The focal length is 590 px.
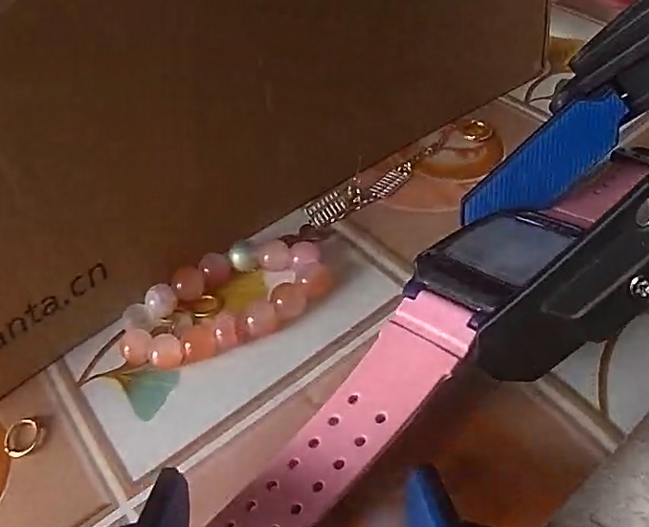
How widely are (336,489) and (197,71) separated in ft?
0.352

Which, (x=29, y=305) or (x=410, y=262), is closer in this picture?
(x=29, y=305)

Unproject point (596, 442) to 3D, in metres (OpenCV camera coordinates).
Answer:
(0.066, 0.041, 0.126)

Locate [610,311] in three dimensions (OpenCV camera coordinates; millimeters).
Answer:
(49, 7, 92)

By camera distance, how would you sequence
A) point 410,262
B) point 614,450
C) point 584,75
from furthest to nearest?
point 410,262 > point 584,75 > point 614,450

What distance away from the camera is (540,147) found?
0.143m

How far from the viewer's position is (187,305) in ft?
0.572

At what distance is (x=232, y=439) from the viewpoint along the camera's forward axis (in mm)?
141

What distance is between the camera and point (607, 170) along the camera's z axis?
0.142m

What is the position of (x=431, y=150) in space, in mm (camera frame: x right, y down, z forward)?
(39, -42, 212)

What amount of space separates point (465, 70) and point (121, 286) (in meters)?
0.145

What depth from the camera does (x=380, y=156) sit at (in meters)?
0.210

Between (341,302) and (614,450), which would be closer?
(614,450)

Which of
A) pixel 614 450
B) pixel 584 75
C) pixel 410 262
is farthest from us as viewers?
pixel 410 262

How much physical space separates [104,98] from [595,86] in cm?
12.5

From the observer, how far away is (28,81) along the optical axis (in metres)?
0.117

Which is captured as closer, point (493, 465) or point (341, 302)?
point (493, 465)

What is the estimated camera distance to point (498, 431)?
133 millimetres

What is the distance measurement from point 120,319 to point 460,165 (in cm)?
12.7

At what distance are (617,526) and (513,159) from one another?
0.094 meters

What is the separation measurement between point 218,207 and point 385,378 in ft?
0.260

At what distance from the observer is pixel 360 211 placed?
0.194 meters

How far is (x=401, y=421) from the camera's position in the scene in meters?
0.119
